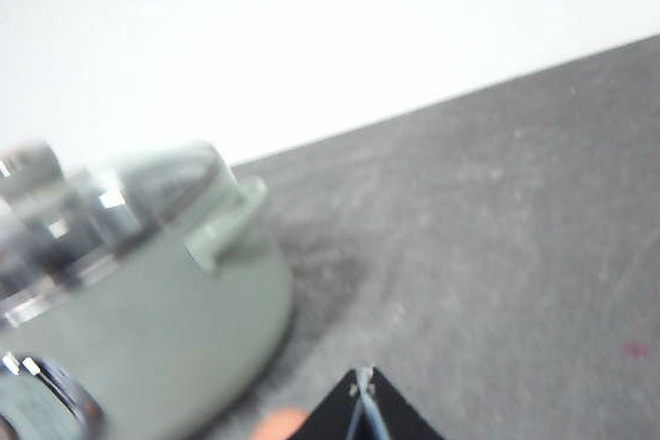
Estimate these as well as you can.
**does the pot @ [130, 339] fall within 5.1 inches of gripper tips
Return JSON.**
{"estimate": false}

